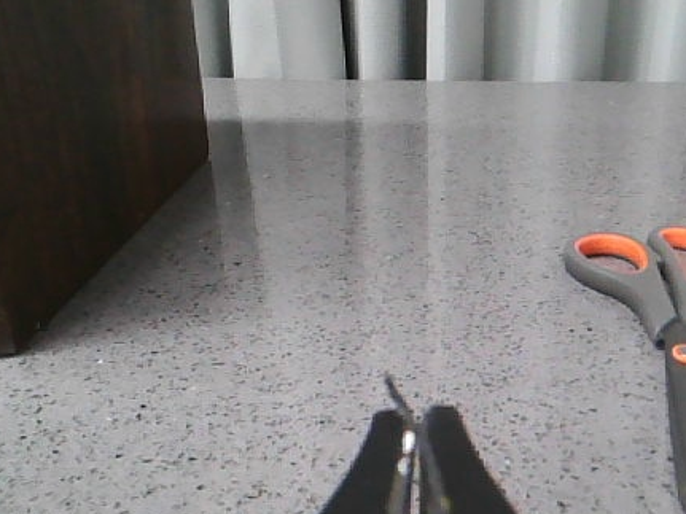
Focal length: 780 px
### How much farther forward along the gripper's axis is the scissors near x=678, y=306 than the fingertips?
0.191 meters or so.

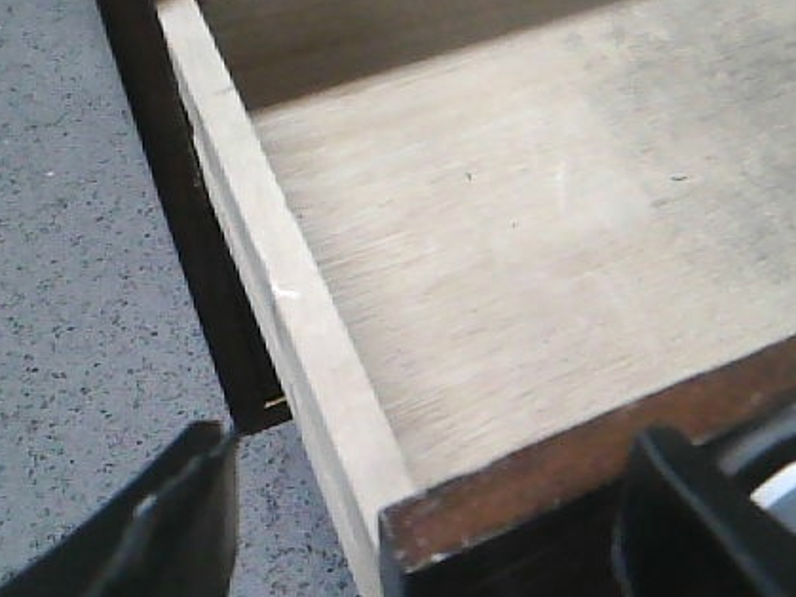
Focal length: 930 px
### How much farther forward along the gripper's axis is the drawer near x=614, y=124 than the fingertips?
0.171 meters or so.

